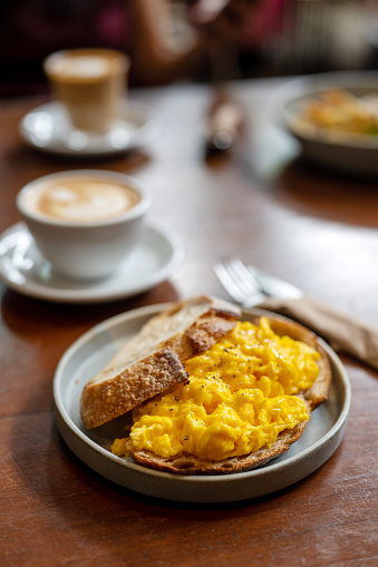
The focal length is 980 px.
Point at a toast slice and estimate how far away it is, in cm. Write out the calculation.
Position in the image: (264, 451)
Edges: (182, 473), (327, 355)
Span in pixels = sqrt((327 - 182)^2 + (473 - 355)^2) = 187 px
Actual span ≈ 10.9 cm
Depth = focal length * actual span / span in pixels = 980 * 10.9 / 187 = 57.1 cm
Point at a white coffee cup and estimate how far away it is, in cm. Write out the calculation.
Position in the image: (85, 220)
Edges: (21, 215), (143, 224)
Span in pixels = sqrt((143 - 21)^2 + (224 - 215)^2) = 122 px
Actual span ≈ 10.1 cm
Depth = focal length * actual span / span in pixels = 980 * 10.1 / 122 = 81.1 cm
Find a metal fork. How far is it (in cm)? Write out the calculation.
Position in the image: (251, 282)
Edges: (214, 270), (302, 296)
Span in pixels = sqrt((302 - 214)^2 + (296 - 270)^2) = 92 px
Actual span ≈ 7.6 cm
Depth = focal length * actual span / span in pixels = 980 * 7.6 / 92 = 81.0 cm
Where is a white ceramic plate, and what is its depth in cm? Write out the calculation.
Position in the image: (178, 484)
Edges: (54, 397), (326, 459)
Span in pixels = sqrt((326 - 54)^2 + (459 - 397)^2) = 279 px
Actual span ≈ 17.0 cm
Depth = focal length * actual span / span in pixels = 980 * 17.0 / 279 = 59.7 cm
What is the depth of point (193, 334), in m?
0.640
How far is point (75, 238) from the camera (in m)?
0.794
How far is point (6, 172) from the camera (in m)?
1.098
